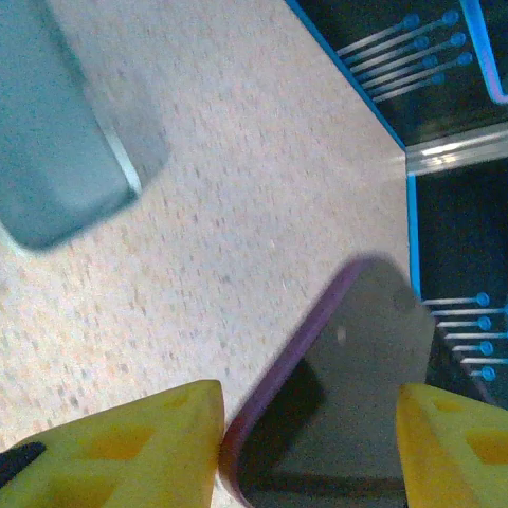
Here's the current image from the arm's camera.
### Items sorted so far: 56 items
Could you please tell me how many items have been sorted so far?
56 items

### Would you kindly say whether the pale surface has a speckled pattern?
Yes, the pale surface is speckled.

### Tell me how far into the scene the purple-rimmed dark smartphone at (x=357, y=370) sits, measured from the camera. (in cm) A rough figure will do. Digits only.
11

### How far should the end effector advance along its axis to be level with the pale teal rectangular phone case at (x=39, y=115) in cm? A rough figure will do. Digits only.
13

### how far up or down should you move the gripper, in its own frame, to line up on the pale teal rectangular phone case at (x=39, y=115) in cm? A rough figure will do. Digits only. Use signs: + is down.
-4

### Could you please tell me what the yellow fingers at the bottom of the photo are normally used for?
They are normally used for gripping and holding objects.

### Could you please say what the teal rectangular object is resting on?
The teal object is resting on the pale, speckled surface.

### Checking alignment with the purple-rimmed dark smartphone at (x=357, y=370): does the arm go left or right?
right

